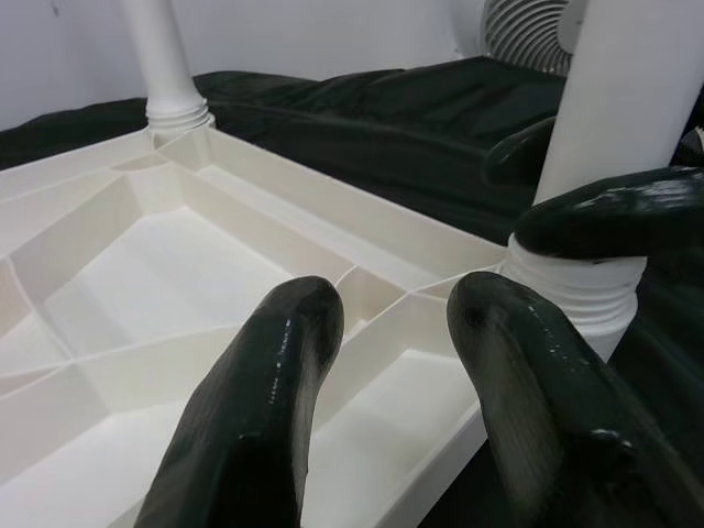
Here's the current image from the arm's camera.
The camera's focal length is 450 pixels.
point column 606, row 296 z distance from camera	6.2 inches
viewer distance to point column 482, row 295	3.3 inches
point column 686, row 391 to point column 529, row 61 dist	19.1 inches
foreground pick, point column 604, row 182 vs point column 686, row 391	Point column 604, row 182
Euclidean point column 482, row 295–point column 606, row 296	3.9 inches
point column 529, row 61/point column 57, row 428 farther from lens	Point column 529, row 61
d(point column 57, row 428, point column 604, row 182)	8.5 inches
